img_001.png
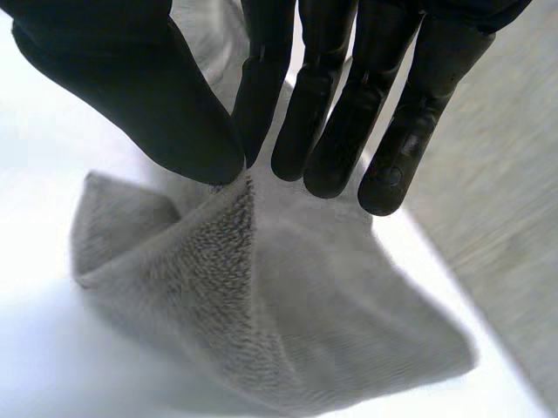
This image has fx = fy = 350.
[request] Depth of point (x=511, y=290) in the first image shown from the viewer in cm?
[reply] 53.6 cm
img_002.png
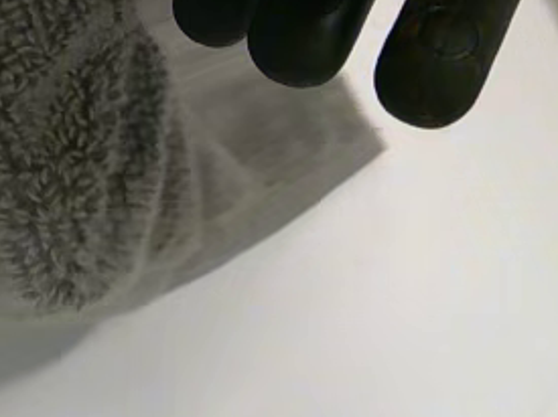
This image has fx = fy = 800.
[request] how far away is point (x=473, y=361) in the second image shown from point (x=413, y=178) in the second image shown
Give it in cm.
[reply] 11.7 cm
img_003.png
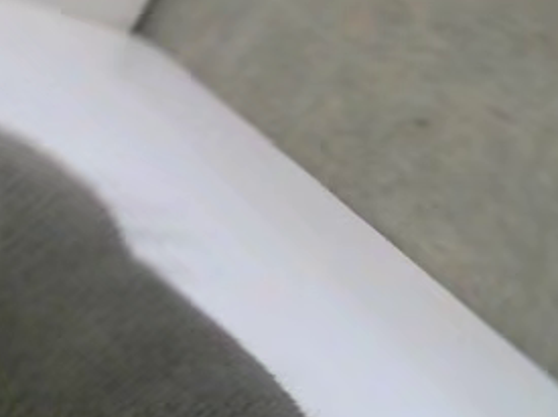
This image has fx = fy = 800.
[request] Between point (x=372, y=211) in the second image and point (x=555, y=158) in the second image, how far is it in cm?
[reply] 20.5 cm
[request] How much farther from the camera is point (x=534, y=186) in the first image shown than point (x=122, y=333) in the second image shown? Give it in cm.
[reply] 17.5 cm
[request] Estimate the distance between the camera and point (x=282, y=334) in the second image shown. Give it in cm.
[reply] 44.0 cm
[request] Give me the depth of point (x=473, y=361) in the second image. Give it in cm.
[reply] 52.4 cm
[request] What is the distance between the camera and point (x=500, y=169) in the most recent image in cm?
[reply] 62.8 cm
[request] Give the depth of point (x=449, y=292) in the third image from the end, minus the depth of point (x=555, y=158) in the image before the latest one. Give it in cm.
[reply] -9.2 cm
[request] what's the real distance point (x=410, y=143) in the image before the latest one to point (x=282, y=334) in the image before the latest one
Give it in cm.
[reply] 16.7 cm
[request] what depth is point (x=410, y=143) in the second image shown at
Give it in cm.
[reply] 53.4 cm
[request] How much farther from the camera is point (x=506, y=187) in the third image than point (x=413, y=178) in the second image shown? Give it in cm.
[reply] 9.7 cm
